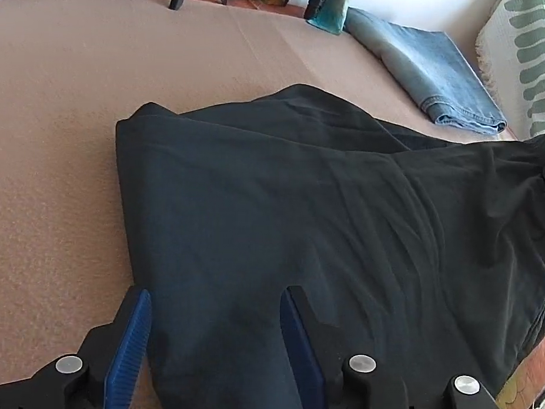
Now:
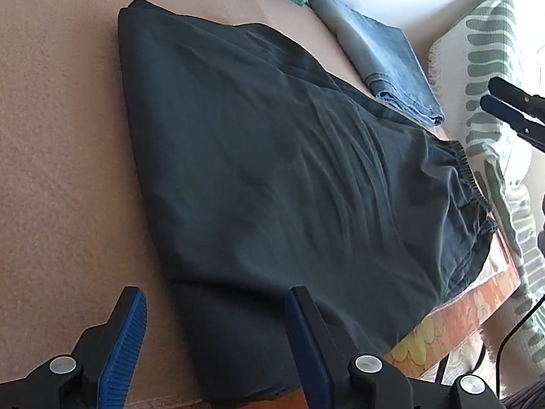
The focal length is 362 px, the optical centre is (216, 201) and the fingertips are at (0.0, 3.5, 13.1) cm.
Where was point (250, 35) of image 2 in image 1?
[290, 104]
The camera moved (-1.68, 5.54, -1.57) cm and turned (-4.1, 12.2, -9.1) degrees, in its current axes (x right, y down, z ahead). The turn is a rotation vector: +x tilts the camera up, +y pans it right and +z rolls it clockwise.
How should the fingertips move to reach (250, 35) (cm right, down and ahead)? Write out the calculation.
Match in image 1: (290, 104)
Lens distortion: too large to triangulate
Depth by eye ≈ 30.0 cm
Right of the camera ≈ 3.1 cm
Down from the camera ≈ -14.9 cm
From the fingertips = (right, down, depth) − fingertips = (3.1, -14.9, 30.0) − (0.0, 3.5, 13.1) = (3.1, -18.4, 16.9) cm
Between the fingers? no
